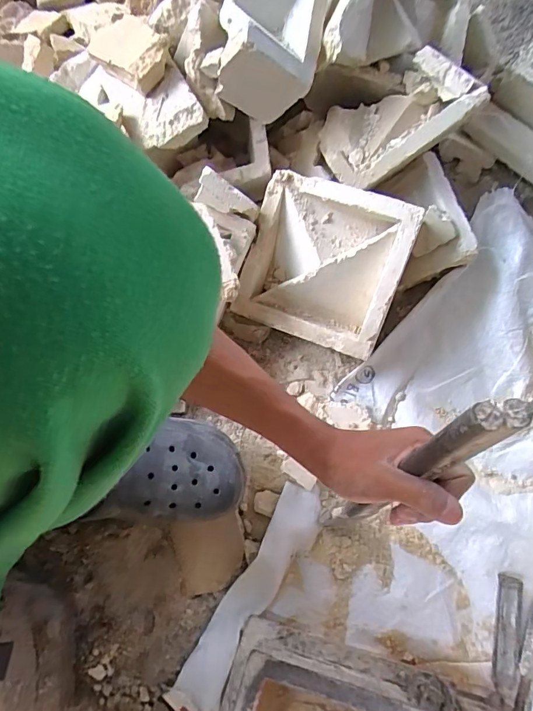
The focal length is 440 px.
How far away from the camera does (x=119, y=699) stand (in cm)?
53.4

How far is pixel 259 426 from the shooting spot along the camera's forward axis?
361 mm

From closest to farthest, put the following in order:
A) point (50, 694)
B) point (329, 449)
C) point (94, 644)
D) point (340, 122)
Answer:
point (329, 449), point (50, 694), point (94, 644), point (340, 122)

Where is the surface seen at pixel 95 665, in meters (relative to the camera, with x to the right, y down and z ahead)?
(-0.206, 0.374, 0.536)

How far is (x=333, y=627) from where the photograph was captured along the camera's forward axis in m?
0.564

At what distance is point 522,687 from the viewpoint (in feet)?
1.721

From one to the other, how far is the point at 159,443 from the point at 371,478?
26.5cm

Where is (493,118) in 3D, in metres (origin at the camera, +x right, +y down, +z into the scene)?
(0.357, -0.372, 0.697)

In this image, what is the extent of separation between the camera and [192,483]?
0.489 metres

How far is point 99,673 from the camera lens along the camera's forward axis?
53.7 cm

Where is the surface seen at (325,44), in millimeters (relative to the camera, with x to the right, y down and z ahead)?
(74, -386, 551)

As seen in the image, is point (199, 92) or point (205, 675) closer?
point (205, 675)

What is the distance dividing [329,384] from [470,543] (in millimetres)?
273

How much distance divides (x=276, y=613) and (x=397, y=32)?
0.744 meters

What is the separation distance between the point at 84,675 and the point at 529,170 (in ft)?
3.078

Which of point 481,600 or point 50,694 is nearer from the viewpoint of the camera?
point 50,694

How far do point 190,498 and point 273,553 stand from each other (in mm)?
151

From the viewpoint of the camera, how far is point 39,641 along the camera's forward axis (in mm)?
490

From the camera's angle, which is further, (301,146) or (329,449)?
(301,146)

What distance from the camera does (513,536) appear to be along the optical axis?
570mm

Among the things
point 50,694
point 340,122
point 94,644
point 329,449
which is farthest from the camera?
point 340,122

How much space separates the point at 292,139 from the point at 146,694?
78.6 cm

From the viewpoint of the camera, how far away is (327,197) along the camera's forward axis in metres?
0.562
